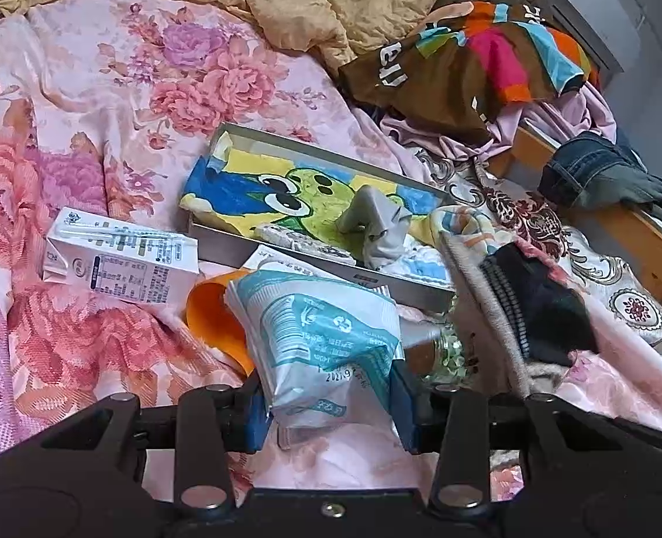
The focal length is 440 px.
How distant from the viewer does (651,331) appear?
45.9 centimetres

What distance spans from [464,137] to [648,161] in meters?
2.549

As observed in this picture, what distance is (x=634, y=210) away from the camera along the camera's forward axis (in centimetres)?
57.3

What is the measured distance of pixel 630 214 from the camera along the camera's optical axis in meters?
0.577

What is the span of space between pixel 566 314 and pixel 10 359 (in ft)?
1.039

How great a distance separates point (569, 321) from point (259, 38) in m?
0.777

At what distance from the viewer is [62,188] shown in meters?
0.338

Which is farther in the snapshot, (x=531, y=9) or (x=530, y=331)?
(x=531, y=9)

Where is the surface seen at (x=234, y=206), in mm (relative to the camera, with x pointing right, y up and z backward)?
(-104, 67, -464)

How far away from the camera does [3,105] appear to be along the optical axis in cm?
28.4

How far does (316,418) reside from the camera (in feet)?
0.454

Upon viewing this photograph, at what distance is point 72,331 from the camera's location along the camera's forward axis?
8.78 inches

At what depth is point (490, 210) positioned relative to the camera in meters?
0.636

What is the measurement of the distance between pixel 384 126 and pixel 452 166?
15.3 cm

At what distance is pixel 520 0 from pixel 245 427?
116.3cm

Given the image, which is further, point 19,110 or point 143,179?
point 143,179

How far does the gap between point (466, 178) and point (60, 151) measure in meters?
0.628

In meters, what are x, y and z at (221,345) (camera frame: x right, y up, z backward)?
(-0.069, -0.048, -0.267)

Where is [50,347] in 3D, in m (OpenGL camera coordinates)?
(-0.159, -0.045, -0.208)

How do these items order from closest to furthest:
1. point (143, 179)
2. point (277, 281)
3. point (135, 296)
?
point (277, 281) → point (135, 296) → point (143, 179)

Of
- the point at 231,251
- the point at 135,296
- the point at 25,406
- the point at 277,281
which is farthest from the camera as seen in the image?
the point at 231,251

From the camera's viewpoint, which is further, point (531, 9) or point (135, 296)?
point (531, 9)

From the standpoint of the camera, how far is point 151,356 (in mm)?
242
